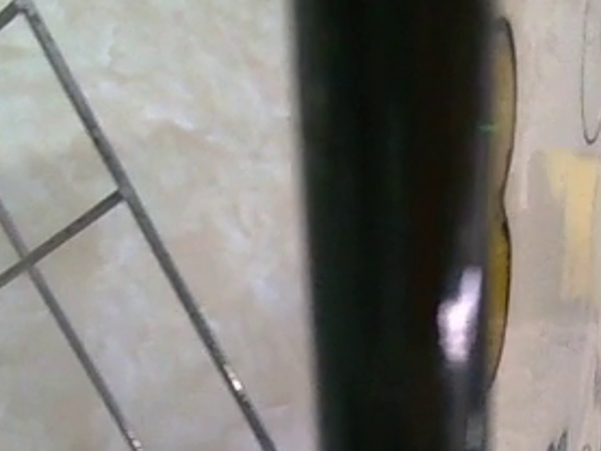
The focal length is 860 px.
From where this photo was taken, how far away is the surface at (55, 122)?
Its depth is about 45.3 cm.
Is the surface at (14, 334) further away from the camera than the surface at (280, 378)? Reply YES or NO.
NO
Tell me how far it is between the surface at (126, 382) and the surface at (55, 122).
It comes to 13.6 cm.
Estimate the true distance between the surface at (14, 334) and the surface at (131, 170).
Somewhere around 12.1 cm.
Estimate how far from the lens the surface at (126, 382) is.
About 42.0 cm from the camera.
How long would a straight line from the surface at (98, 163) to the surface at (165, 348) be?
10.1 cm
